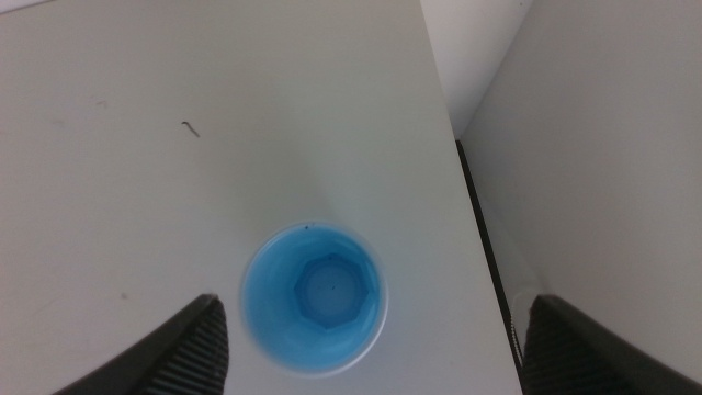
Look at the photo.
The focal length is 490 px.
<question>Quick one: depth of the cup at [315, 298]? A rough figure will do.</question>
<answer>Around 31 cm.</answer>
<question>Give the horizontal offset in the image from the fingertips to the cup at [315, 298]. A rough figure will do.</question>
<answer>It's 3 cm left.</answer>
